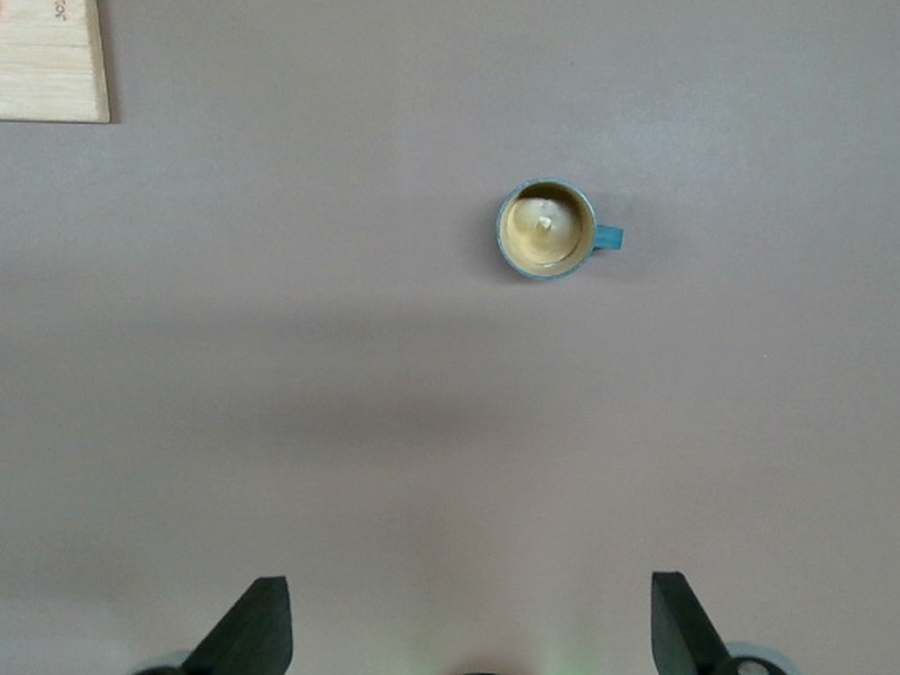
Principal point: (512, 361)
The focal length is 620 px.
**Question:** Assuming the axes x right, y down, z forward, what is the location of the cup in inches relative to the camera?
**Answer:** 1.4, -4.9, 23.0

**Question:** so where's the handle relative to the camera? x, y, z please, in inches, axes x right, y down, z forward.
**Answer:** 3.5, -4.4, 22.2

